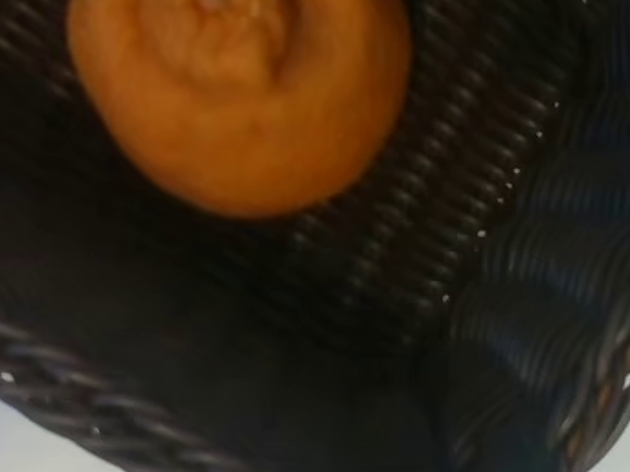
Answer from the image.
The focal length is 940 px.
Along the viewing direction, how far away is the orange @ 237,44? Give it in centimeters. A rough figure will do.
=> Around 22cm.
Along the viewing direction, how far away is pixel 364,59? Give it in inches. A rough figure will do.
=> Around 9in.
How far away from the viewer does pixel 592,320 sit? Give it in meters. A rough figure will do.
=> Around 0.21m.
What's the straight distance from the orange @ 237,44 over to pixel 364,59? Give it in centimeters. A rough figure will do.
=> Around 3cm.
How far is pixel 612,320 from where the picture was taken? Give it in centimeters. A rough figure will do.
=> Around 20cm.
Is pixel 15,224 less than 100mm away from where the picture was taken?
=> No.
